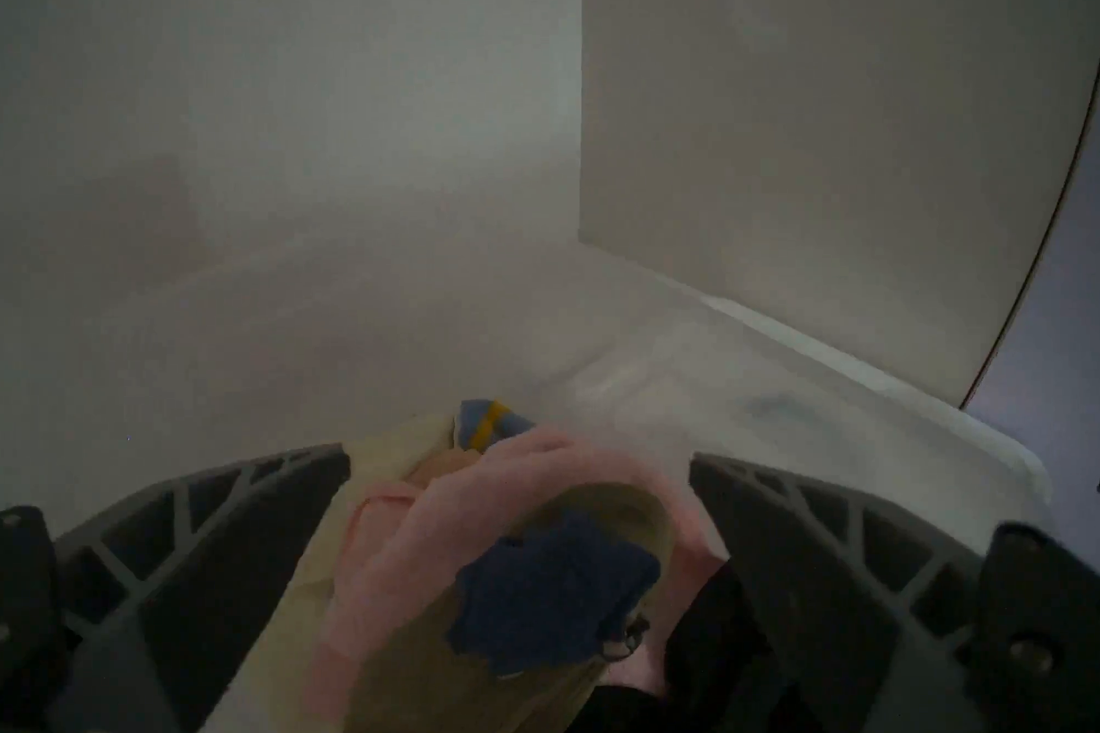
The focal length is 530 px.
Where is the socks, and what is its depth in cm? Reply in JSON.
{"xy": [554, 608], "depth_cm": 21.5}
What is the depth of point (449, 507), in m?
0.286
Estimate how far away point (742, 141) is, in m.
0.549
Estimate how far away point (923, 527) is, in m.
0.068
